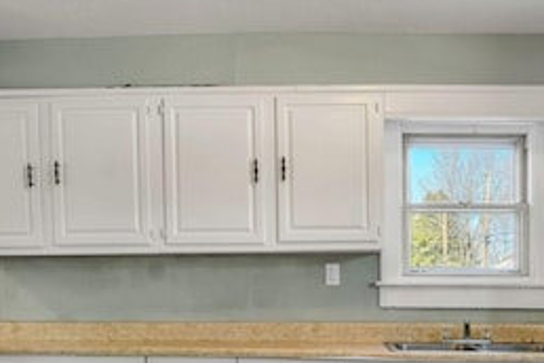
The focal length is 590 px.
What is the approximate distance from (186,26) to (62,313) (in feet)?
5.14

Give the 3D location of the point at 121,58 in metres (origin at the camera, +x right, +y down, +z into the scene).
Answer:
(-0.73, -0.58, 3.11)

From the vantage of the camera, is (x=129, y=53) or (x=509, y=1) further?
(x=129, y=53)

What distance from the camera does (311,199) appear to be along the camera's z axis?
279 cm

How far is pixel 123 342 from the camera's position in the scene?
2.87 metres

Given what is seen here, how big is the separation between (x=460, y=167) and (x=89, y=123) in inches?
74.0

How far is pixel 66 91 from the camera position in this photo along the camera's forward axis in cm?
301

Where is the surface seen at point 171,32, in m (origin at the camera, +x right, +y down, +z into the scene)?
(-0.47, -0.69, 3.08)

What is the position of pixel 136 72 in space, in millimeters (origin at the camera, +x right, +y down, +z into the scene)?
(-654, -503, 3085)

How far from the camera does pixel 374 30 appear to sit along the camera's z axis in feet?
9.74

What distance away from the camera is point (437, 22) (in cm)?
285

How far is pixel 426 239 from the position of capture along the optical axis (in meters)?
3.04

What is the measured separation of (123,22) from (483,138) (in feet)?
6.14

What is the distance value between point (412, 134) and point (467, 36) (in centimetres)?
52

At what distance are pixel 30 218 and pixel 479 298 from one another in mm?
2244

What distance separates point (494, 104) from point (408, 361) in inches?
52.1

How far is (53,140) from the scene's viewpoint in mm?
2986

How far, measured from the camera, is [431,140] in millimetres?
3135

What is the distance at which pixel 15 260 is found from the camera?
314cm
